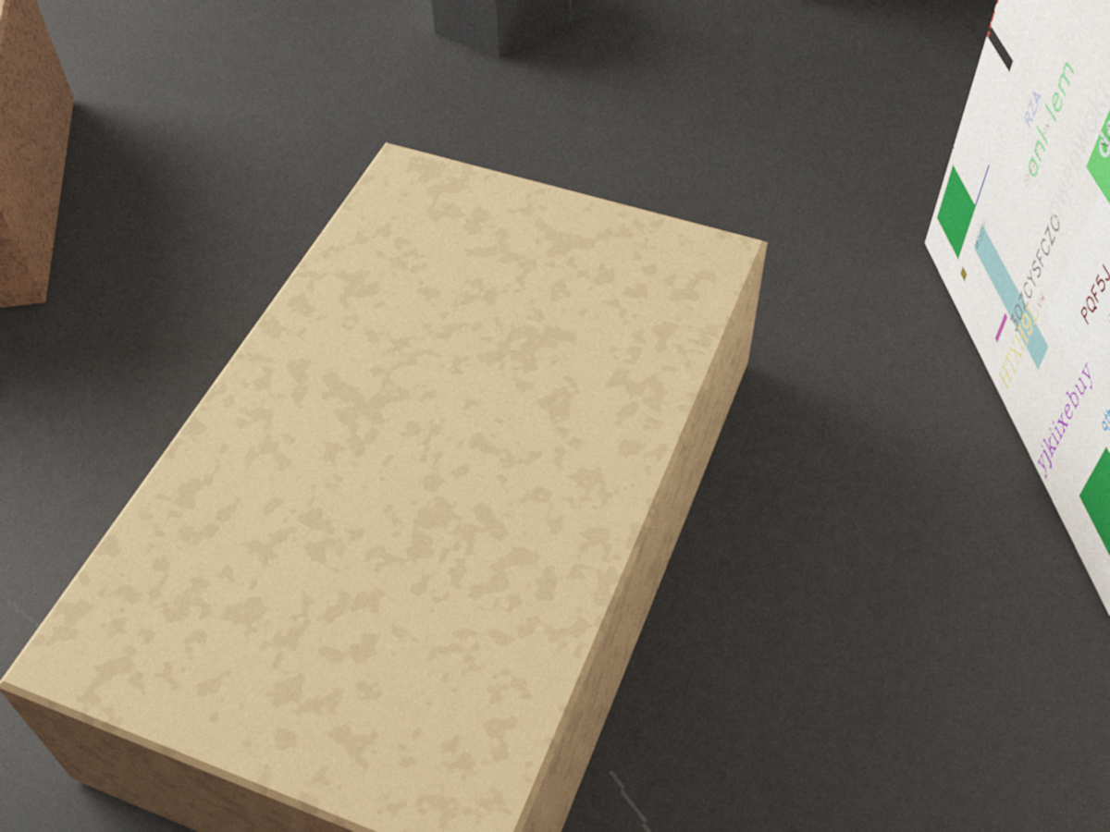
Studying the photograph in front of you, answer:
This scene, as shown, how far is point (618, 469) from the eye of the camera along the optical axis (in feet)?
0.61

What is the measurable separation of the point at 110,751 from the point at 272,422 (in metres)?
0.05

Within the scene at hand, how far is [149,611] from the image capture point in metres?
0.17

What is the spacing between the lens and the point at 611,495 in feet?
0.60

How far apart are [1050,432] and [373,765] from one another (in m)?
0.13

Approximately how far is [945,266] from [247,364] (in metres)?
0.14

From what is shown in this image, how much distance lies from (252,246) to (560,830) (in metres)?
0.14

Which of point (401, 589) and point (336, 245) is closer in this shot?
point (401, 589)

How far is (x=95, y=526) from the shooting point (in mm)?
220

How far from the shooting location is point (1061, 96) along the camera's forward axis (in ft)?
0.65

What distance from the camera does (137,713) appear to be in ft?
0.54

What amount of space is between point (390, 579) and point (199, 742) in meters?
0.03

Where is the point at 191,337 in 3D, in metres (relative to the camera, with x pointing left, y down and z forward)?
(0.070, -0.015, 0.246)

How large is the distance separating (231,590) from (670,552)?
0.07 meters

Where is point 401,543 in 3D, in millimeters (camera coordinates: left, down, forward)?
(21, 18, 179)

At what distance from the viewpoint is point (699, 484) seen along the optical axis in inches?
8.81

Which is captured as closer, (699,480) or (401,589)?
(401,589)

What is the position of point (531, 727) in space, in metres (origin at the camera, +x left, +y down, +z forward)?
(0.003, 0.039, 0.162)

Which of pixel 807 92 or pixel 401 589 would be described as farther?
pixel 807 92

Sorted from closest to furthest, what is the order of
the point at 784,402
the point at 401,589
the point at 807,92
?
the point at 401,589
the point at 784,402
the point at 807,92

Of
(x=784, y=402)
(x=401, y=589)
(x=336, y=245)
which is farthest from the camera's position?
(x=784, y=402)

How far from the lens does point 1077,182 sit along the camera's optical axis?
19.7 centimetres

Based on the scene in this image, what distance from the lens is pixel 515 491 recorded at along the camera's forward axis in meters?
0.18
